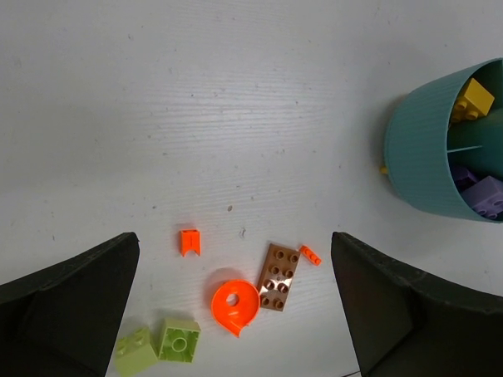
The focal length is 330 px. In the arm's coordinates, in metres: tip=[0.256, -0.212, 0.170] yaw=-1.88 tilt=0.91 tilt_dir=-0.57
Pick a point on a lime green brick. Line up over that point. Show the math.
Lime green brick: pixel (136, 356)
Going straight down, the gripper lands at: (185, 217)
Offset right in the picture ~ -0.045 m
Offset up in the picture ~ -0.112 m
Picture right, in the arm's axes = (cos(yaw), sin(yaw)) = (cos(-1.88), sin(-1.88)) = (-0.304, -0.953)
Picture up, in the arm's axes = (-sin(yaw), cos(yaw)) = (0.953, -0.304)
Move = offset right * picture right + offset up * picture up = -0.045 * (-0.304, -0.953) + (-0.112) * (0.953, -0.304) = (-0.093, 0.077) m
Goal = tip + move = (0.256, -0.212) + (-0.093, 0.077) = (0.163, -0.135) m
Length of the move = sqrt((-0.093)**2 + 0.077**2) = 0.121 m
Already lined up (within 0.02 m)? 0.121 >= 0.02, so no
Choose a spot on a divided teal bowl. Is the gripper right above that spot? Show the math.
Divided teal bowl: pixel (417, 164)
Going straight down, the gripper lands at: (185, 217)
Offset right in the picture ~ 0.206 m
Offset up in the picture ~ 0.049 m
Picture right, in the arm's axes = (cos(yaw), sin(yaw)) = (cos(-1.88), sin(-1.88)) = (-0.304, -0.953)
Picture up, in the arm's axes = (-sin(yaw), cos(yaw)) = (0.953, -0.304)
Move = offset right * picture right + offset up * picture up = 0.206 * (-0.304, -0.953) + 0.049 * (0.953, -0.304) = (-0.016, -0.211) m
Goal = tip + move = (0.256, -0.212) + (-0.016, -0.211) = (0.240, -0.423) m
Length of the move = sqrt((-0.016)**2 + (-0.211)**2) = 0.212 m
Lined up (within 0.02 m)? 0.212 >= 0.02, so no
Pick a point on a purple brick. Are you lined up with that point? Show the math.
Purple brick: pixel (487, 197)
Going straight down, the gripper lands at: (185, 217)
Offset right in the picture ~ 0.246 m
Offset up in the picture ~ 0.018 m
Picture right, in the arm's axes = (cos(yaw), sin(yaw)) = (cos(-1.88), sin(-1.88)) = (-0.304, -0.953)
Picture up, in the arm's axes = (-sin(yaw), cos(yaw)) = (0.953, -0.304)
Move = offset right * picture right + offset up * picture up = 0.246 * (-0.304, -0.953) + 0.018 * (0.953, -0.304) = (-0.058, -0.240) m
Goal = tip + move = (0.256, -0.212) + (-0.058, -0.240) = (0.198, -0.452) m
Length of the move = sqrt((-0.058)**2 + (-0.240)**2) = 0.247 m
Lined up (within 0.02 m)? 0.247 >= 0.02, so no
